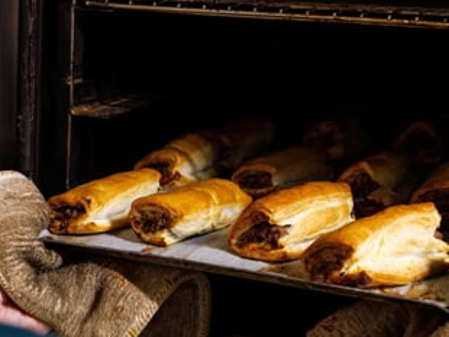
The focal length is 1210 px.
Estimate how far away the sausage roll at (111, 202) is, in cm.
217.8
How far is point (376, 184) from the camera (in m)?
2.48
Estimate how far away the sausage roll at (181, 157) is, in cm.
252.3
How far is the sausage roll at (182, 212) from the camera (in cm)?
215.0
